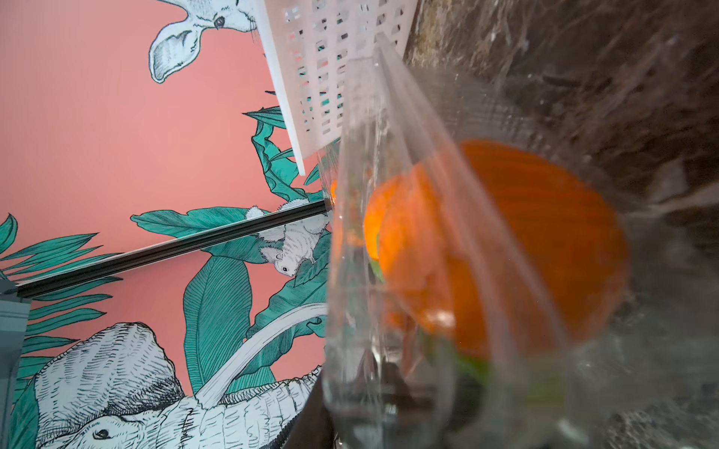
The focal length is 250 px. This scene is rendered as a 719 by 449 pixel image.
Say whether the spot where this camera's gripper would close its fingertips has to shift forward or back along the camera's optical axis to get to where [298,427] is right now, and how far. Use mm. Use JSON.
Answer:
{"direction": "back", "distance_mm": 32}

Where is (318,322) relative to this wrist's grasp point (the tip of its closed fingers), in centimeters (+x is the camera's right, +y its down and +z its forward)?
(-10.7, 19.2, 62.0)

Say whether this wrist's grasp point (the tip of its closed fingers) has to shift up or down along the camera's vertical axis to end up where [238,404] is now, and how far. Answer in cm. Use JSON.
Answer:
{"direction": "down", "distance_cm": 36.1}

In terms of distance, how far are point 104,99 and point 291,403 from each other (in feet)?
2.27

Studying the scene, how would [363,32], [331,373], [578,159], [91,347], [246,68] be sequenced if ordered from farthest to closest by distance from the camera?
1. [91,347]
2. [246,68]
3. [363,32]
4. [578,159]
5. [331,373]

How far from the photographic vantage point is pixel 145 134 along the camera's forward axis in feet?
1.51

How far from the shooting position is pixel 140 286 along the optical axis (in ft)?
2.43

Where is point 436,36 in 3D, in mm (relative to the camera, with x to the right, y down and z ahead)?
(53, -118, 164)

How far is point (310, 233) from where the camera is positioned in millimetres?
815

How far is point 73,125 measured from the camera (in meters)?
0.41

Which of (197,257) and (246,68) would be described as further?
(197,257)

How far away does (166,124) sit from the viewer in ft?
1.49

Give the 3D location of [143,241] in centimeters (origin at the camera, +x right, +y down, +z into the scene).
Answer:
(-61.2, 2.7, 72.4)

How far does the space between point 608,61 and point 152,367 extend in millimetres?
934

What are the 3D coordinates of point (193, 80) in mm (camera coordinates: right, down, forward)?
(-261, -226, 405)

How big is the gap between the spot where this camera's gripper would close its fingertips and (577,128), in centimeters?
12.4

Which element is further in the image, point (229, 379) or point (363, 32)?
point (229, 379)

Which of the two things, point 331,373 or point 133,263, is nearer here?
point 331,373

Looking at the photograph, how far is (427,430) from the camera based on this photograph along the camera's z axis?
6.3 centimetres

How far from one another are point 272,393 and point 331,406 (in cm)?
71.1

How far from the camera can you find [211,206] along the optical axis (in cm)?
68.5

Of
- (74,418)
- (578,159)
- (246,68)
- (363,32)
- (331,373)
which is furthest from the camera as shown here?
(74,418)

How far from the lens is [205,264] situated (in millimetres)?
768

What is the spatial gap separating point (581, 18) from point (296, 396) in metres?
0.77

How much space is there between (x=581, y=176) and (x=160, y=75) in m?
0.52

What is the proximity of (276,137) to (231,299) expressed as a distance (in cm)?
45.7

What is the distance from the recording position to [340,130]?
0.682 feet
